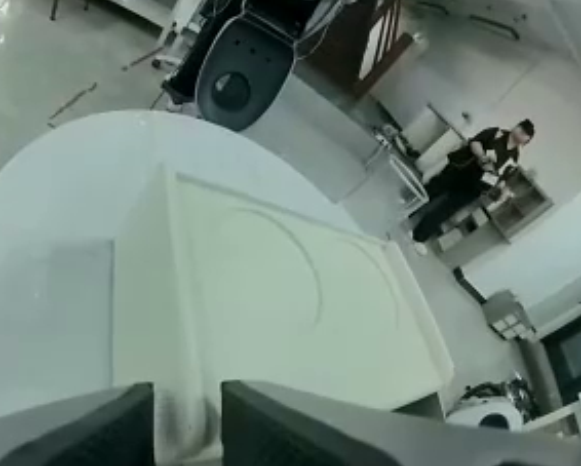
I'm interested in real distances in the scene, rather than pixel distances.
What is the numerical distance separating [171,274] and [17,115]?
1438mm

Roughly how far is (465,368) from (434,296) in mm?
679

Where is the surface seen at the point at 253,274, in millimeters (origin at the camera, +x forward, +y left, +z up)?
(144, 17, -19)

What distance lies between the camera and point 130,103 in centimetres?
147.5

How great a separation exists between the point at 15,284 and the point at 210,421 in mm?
137

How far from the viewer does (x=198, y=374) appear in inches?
4.11

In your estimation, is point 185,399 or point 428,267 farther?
point 428,267

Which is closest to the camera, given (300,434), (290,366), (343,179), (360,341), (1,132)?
(300,434)

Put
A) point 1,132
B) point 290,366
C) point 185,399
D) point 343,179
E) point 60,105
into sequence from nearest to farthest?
point 185,399
point 290,366
point 1,132
point 60,105
point 343,179

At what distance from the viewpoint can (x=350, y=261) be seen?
20.6 cm

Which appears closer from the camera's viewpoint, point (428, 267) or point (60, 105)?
point (60, 105)

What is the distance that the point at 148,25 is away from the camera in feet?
7.65

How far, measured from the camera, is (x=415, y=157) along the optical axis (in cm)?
449.2

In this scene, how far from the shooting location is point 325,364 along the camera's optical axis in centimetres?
14.9

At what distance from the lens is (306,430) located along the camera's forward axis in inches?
2.78

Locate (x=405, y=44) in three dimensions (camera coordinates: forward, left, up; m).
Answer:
(4.663, -1.966, 2.924)

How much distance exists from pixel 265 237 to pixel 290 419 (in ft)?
0.32

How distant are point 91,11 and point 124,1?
33.5cm

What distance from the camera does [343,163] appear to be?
333.0 centimetres

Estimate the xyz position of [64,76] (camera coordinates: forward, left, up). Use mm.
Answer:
(1245, 1139, 865)

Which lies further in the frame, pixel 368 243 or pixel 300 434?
pixel 368 243

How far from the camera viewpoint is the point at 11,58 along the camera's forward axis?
41.25 inches

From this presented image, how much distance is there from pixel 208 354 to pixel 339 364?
0.239 feet
